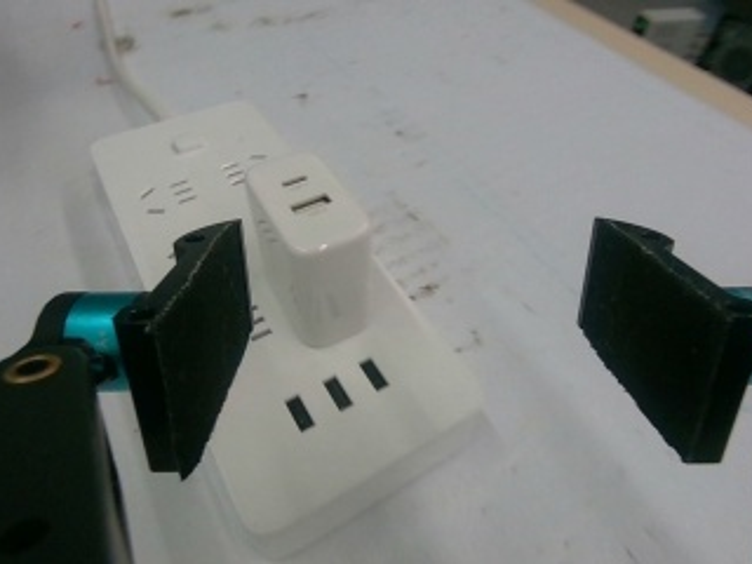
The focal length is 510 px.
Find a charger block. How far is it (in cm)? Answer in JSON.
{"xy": [306, 247], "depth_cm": 14.4}
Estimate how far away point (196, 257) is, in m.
0.092
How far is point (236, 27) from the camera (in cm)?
40.3
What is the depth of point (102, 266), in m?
0.240
